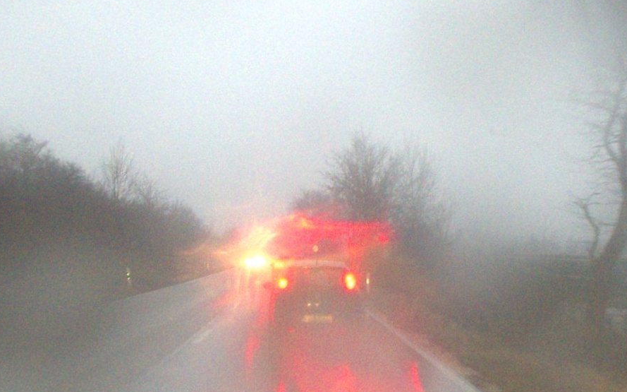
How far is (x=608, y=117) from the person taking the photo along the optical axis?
25.7 metres

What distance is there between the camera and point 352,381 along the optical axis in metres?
18.3

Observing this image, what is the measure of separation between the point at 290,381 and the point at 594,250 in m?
12.2

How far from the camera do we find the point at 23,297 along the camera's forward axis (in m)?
36.7

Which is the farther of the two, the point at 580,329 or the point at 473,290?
the point at 473,290

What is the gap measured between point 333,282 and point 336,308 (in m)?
0.40

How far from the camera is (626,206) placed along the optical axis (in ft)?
91.0

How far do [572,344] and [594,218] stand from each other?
3141 millimetres

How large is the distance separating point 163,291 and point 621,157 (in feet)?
77.3

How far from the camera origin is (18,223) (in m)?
44.7

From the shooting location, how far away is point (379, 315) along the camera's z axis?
18530 millimetres

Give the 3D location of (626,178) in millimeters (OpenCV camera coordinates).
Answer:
(7387, -399, 26830)

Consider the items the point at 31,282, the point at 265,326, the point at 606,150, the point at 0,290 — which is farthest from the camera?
the point at 31,282

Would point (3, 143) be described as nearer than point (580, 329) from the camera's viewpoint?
No

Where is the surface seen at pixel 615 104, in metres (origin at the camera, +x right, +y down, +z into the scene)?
(6.73, -1.92, 25.44)

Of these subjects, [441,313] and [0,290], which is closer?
[0,290]

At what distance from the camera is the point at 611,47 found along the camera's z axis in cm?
2408

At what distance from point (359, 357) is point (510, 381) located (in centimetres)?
533

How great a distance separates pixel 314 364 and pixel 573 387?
6286 mm

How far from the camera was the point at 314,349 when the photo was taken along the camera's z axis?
723 inches

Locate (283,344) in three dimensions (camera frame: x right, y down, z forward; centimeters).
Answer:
(-50, 230, 1845)

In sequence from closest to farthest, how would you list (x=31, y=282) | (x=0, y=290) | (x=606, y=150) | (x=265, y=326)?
(x=265, y=326)
(x=606, y=150)
(x=0, y=290)
(x=31, y=282)

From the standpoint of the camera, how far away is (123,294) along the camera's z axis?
4483 centimetres
